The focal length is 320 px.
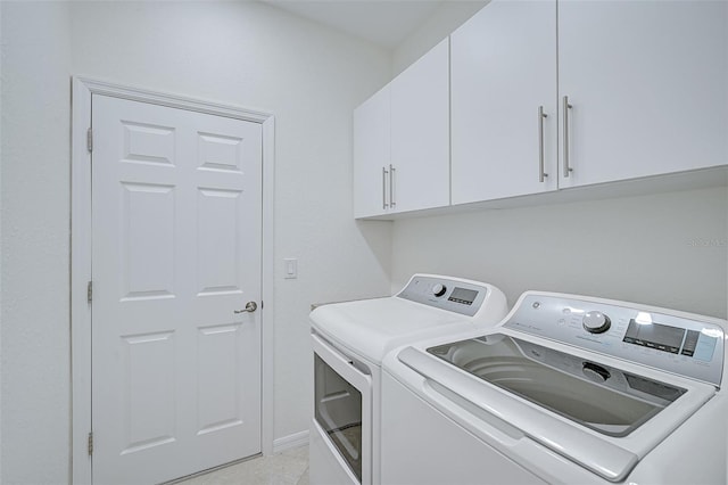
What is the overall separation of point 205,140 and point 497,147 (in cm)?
155

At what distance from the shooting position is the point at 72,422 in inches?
60.5

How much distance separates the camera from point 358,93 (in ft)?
7.59

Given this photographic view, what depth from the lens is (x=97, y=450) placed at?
5.22 ft

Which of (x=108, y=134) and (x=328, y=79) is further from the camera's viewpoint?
(x=328, y=79)

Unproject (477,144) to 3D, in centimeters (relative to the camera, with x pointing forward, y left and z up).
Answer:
(129, -45, 39)

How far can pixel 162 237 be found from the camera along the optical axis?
5.62ft

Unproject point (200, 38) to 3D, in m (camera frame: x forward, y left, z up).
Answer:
(1.81, 0.92, 1.15)

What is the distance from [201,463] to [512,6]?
8.62 ft

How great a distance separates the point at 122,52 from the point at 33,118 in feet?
2.70

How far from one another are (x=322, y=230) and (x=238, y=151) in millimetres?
704

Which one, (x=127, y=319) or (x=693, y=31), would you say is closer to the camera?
(x=693, y=31)

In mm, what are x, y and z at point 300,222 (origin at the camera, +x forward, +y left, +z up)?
(2098, 413, 130)

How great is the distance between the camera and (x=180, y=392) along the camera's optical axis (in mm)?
1760

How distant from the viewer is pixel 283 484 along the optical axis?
174 cm

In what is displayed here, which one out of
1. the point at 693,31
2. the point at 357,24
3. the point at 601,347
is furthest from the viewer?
the point at 357,24

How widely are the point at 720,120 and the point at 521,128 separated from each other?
0.49 m

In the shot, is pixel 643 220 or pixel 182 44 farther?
pixel 182 44

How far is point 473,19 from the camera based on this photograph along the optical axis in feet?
4.25

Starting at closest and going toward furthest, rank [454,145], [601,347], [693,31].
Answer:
[693,31] < [601,347] < [454,145]

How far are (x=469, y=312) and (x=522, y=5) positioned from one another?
1155mm

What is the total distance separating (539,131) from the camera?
3.46 ft

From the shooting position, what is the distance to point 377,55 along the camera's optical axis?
2389mm
